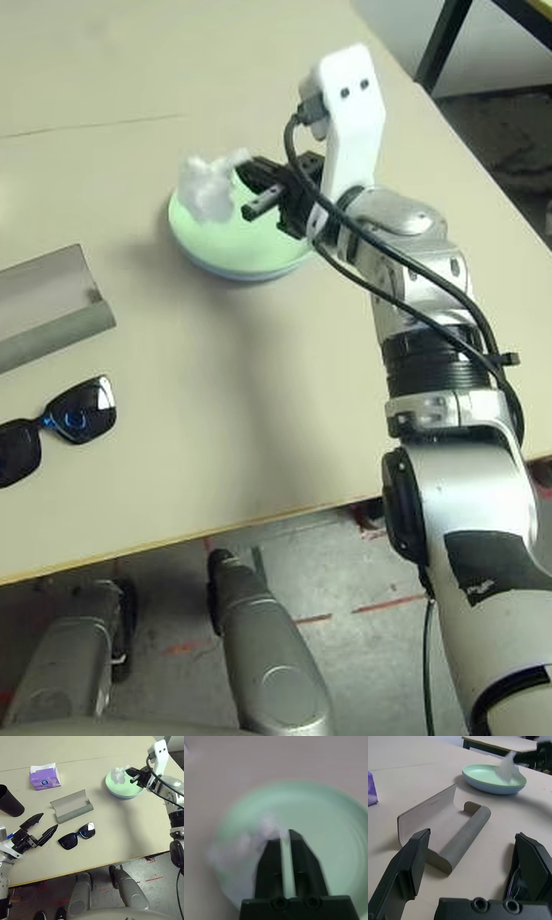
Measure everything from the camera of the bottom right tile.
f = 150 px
If I'm looking through this camera, how far away is the spot at <434, 828>?
(A) 26 cm
(B) 55 cm
(C) 13 cm
=> (A)
Does the camera see the spot at <467, 746> from a shorter distance than the spot at <464, 877>?
(A) No
(B) Yes
=> (A)
Is the spot at <378, 858> at a shallower depth than the spot at <368, 809>?
(A) Yes
(B) No
=> (A)
